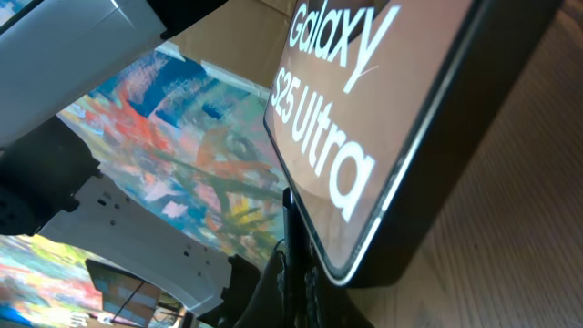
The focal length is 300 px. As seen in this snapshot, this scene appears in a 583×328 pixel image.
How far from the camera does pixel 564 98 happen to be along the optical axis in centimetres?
22.4

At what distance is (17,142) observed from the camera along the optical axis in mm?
256

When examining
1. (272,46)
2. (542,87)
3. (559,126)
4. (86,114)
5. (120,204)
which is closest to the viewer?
(559,126)

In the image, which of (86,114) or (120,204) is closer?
(120,204)

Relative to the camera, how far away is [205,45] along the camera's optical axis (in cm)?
74.0

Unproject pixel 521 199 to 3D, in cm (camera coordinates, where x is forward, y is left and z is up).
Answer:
(22.5, -17.9, -2.8)

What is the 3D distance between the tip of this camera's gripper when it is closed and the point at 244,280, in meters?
0.311

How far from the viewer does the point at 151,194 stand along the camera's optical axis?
49.87 inches

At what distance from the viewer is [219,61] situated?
0.768 m

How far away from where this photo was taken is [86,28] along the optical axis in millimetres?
177

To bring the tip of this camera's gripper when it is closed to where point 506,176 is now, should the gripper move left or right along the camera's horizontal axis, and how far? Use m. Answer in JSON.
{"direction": "right", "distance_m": 0.181}

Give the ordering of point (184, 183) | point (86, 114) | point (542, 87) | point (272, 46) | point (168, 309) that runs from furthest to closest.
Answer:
1. point (168, 309)
2. point (184, 183)
3. point (86, 114)
4. point (272, 46)
5. point (542, 87)

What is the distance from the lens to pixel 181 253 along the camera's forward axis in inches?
13.12

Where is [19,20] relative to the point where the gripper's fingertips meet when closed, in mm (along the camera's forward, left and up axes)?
(82, 162, 120)

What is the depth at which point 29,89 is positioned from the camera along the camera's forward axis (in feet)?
0.665

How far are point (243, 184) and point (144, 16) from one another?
98.7 cm

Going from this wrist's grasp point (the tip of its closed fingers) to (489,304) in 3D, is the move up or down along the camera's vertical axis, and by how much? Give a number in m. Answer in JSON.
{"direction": "down", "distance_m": 0.072}

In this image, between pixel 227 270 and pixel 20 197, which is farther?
pixel 227 270

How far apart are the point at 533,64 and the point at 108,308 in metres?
2.613

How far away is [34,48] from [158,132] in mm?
854

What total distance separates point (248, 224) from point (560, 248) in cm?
124.0

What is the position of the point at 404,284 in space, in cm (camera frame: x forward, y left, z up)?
(30.5, -12.0, -12.7)

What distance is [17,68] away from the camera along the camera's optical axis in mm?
191

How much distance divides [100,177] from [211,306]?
0.621 ft

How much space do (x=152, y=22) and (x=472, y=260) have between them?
29.6 cm

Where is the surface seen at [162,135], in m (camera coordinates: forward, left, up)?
(0.998, 0.427, 0.091)

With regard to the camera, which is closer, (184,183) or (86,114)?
(86,114)
